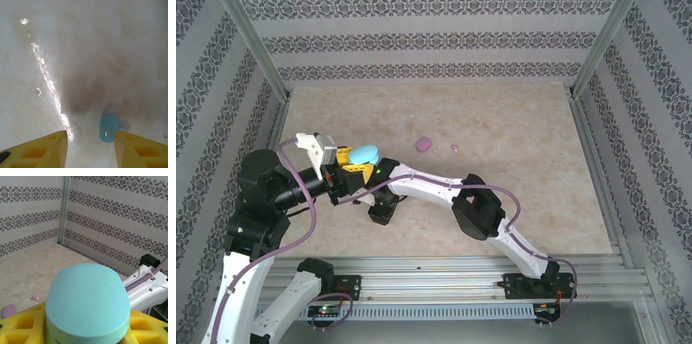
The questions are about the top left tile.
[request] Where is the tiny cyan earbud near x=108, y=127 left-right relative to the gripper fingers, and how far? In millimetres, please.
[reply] 12 right
